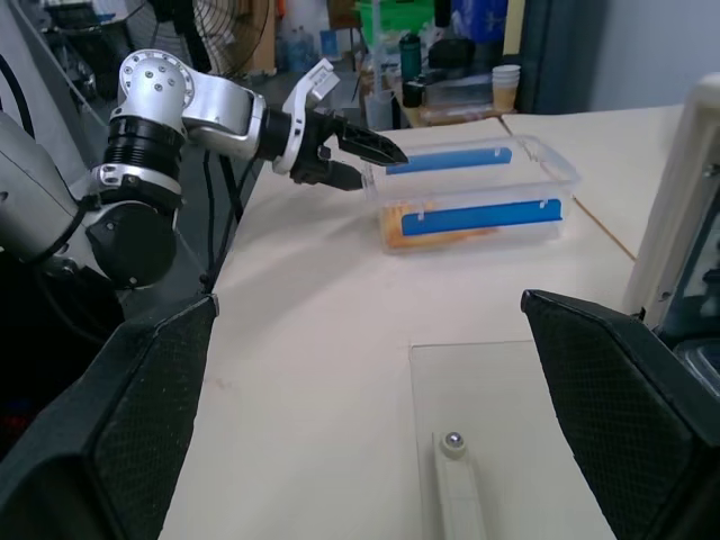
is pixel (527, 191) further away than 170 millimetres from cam Yes
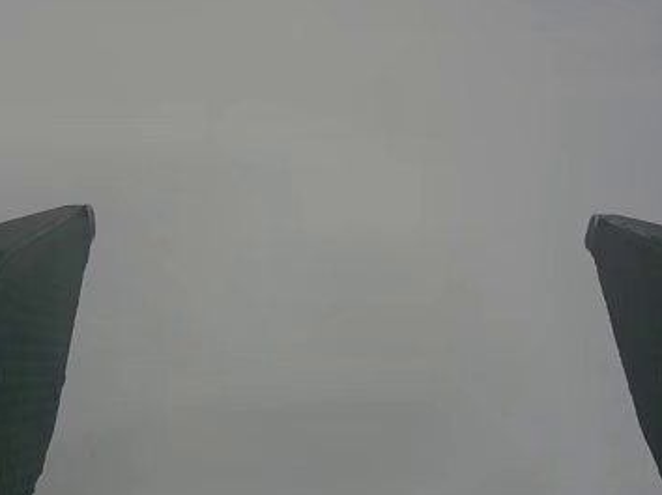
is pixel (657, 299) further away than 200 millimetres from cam No
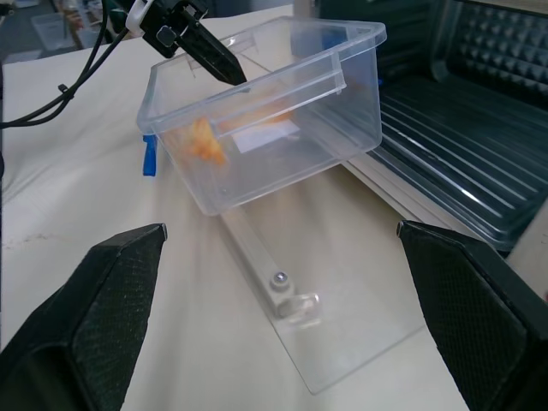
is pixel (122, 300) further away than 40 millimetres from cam Yes
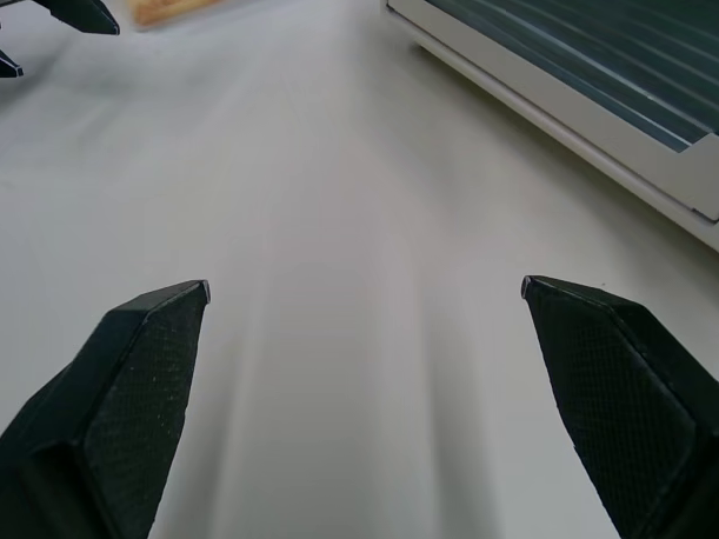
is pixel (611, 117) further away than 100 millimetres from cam Yes
